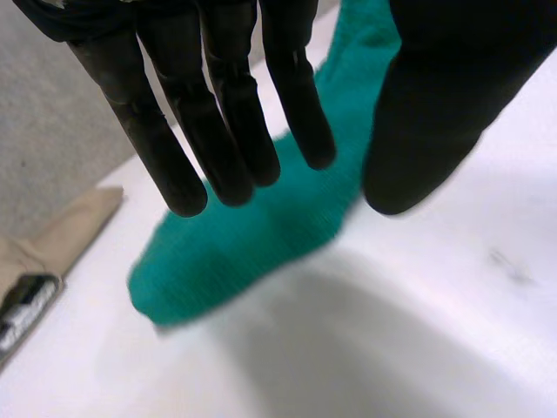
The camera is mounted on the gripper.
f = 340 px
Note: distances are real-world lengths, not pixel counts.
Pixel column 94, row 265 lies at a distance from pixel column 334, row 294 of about 29.1 cm.
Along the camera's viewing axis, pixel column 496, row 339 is 15.4 cm out.
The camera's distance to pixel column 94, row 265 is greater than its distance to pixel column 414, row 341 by 20.7 cm.
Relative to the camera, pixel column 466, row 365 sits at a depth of 15.0 cm.
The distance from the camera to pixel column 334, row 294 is 20.3 cm.
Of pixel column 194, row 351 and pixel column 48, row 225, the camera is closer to pixel column 194, row 351.
